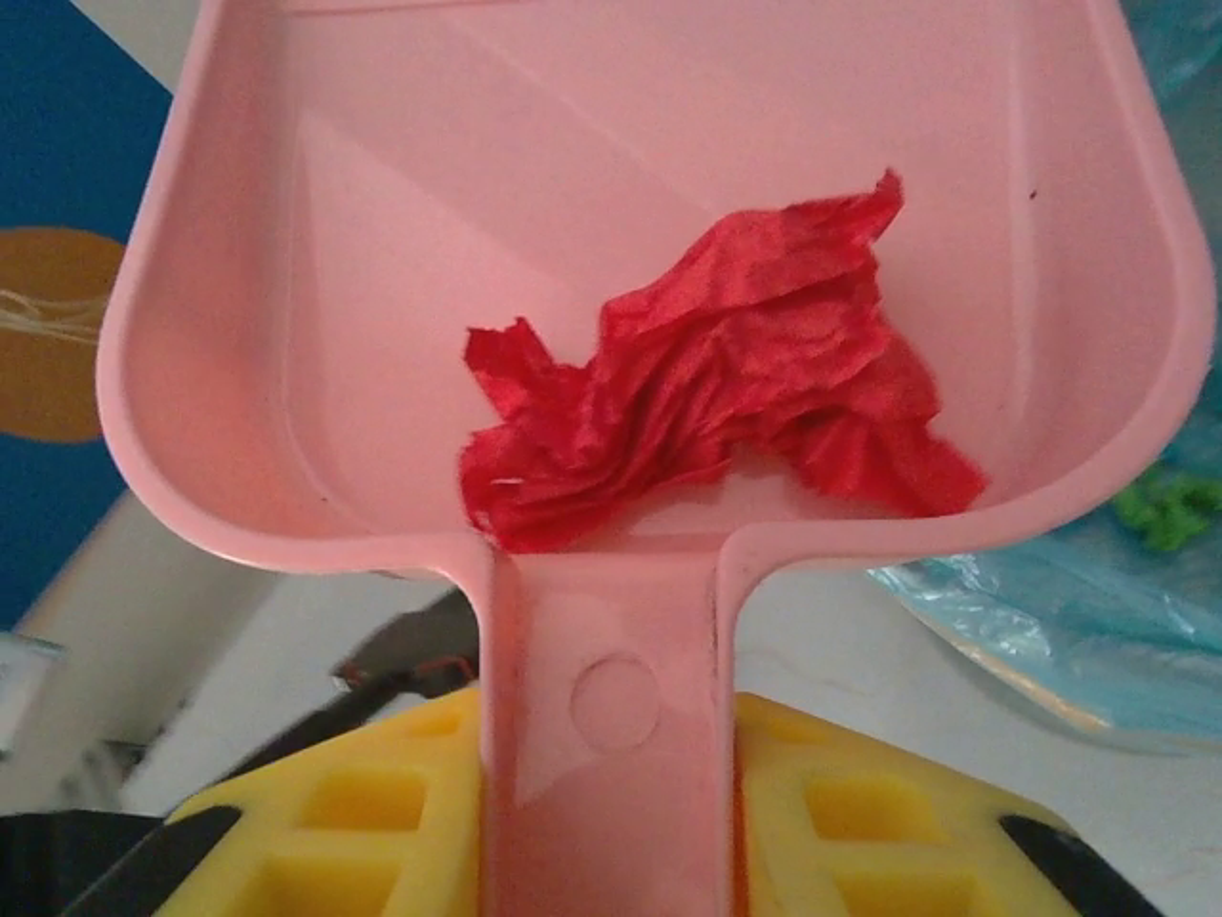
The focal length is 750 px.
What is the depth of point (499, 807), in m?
0.072
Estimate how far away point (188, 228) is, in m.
0.111
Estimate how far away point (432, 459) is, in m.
0.119
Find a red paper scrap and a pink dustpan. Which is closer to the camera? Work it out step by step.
Red paper scrap: at (760, 344), depth ≈ 10.2 cm
Pink dustpan: at (388, 176), depth ≈ 13.1 cm
Comparison: 10.2 < 13.1
Closer: red paper scrap
